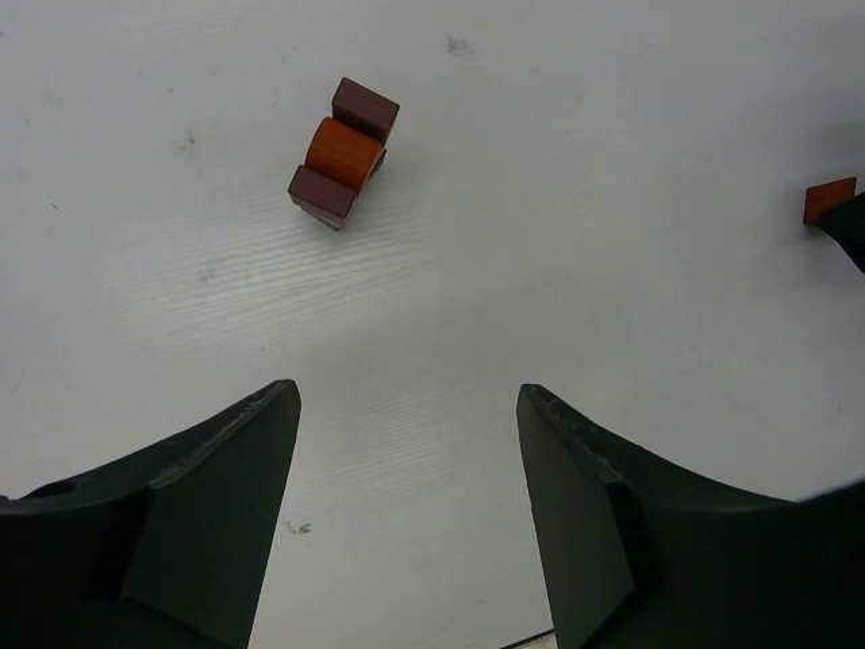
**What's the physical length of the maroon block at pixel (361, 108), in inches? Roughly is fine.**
1 inch

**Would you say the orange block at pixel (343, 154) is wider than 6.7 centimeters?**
nope

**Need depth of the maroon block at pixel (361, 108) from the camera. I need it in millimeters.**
247 millimeters

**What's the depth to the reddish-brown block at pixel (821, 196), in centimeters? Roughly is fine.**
40 centimeters

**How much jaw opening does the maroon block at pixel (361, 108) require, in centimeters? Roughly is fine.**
2 centimeters

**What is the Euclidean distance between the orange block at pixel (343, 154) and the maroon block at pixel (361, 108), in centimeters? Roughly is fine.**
2 centimeters

